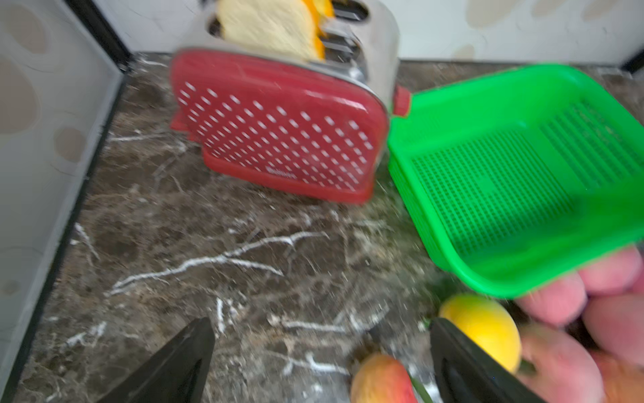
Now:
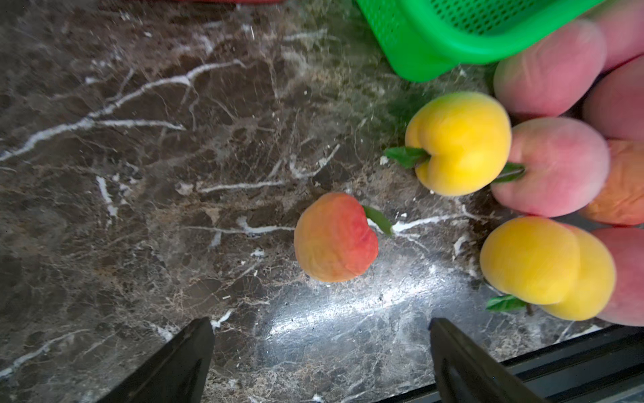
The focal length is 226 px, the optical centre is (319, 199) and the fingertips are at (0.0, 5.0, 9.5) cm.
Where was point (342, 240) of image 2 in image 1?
out of view
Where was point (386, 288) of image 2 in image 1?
out of view
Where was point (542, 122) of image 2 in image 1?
[543, 331]
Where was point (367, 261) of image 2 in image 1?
out of view
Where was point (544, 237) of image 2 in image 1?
out of view
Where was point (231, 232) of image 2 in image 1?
[300, 364]
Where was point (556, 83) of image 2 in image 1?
[551, 304]
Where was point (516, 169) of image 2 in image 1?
[528, 367]
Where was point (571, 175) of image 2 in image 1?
[572, 388]
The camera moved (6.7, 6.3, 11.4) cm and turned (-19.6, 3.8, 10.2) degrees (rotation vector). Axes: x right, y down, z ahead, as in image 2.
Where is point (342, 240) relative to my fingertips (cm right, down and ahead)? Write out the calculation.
In image 1: out of view, so can't triangulate
Estimated depth ≈ 16.7 cm
Right of the camera ≈ 1.7 cm
Down from the camera ≈ 2.8 cm
From the fingertips = (right, down, depth) − fingertips = (1.7, 2.8, 16.7) − (0.0, 5.0, 9.5) = (1.7, -2.2, 7.2) cm
Between the fingers? no
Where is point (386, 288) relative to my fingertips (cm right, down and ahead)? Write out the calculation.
In image 1: out of view, so can't triangulate
Estimated depth ≈ 23.0 cm
Right of the camera ≈ 6.8 cm
Down from the camera ≈ 8.4 cm
From the fingertips = (right, down, depth) − fingertips = (6.8, 8.4, 23.0) − (0.0, 5.0, 9.5) = (6.8, 3.4, 13.5) cm
Between the fingers? no
